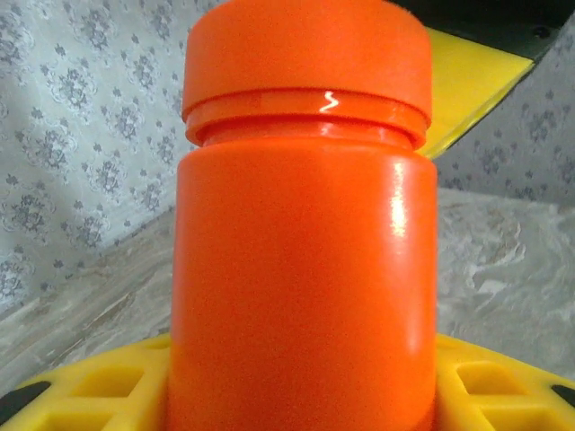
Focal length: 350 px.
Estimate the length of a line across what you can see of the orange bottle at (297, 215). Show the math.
Physical size ≈ 4.5 cm
Opposite edges: (176, 214), (435, 217)
Size in pixels = √((435 - 176)² + (217 - 214)²) = 259 px
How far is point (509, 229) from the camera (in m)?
0.485
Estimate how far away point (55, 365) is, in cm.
35.8
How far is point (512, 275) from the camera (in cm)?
40.8
